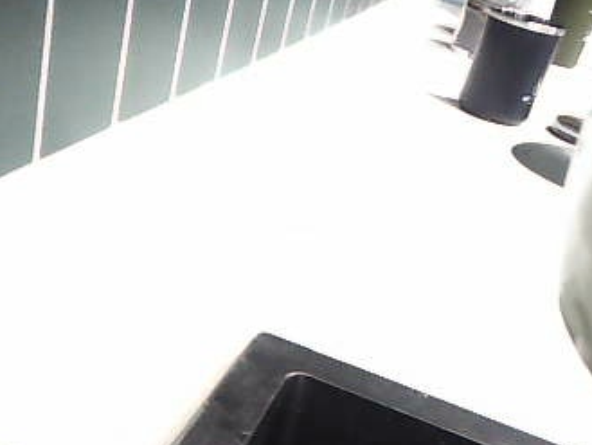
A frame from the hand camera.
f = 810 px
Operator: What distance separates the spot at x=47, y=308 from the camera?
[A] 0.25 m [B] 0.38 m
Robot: B
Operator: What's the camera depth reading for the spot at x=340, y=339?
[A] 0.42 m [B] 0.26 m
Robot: A
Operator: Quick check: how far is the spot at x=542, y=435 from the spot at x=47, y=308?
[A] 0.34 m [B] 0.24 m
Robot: B
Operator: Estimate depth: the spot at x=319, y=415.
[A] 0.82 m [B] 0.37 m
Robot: B
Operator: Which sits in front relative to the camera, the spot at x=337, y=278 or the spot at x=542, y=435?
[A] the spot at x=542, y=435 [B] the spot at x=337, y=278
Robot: A
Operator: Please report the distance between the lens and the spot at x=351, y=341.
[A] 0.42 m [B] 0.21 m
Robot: A
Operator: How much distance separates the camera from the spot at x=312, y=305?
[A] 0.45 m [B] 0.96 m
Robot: A
